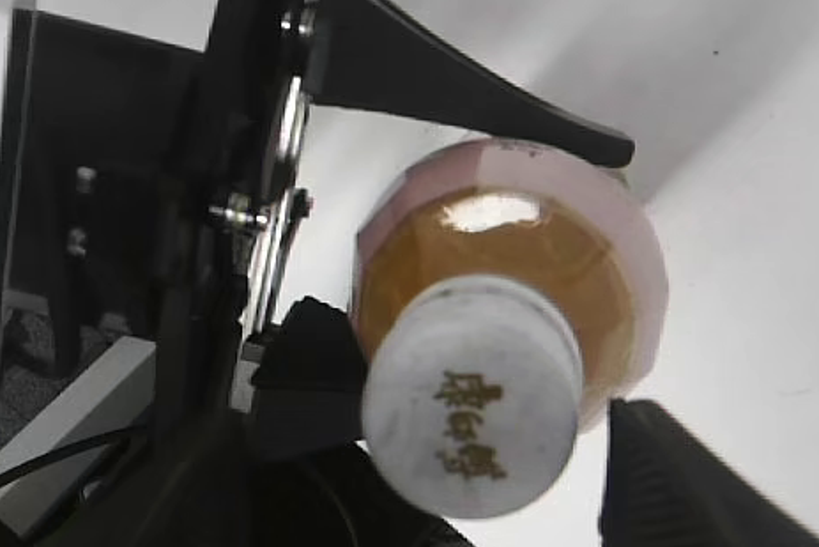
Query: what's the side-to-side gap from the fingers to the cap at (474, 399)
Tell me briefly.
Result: 0.6 centimetres right or so.
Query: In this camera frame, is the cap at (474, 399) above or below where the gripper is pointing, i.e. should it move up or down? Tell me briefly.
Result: Direction: up.
